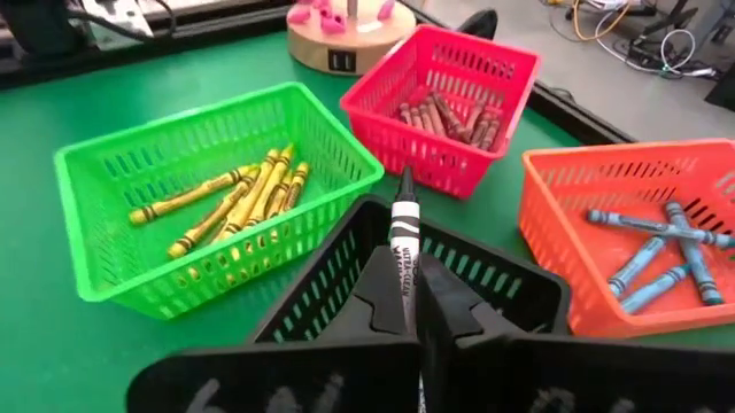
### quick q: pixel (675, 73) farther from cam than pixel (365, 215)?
yep

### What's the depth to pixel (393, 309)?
72 mm

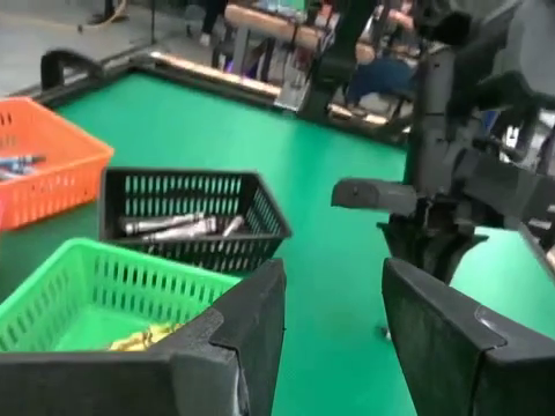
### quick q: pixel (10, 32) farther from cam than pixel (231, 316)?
yep

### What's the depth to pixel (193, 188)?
392 mm

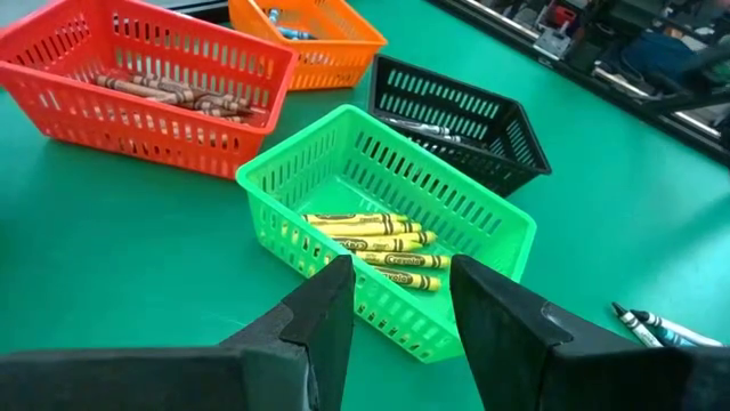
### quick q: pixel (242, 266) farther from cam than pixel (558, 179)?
nope

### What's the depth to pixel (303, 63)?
319 mm

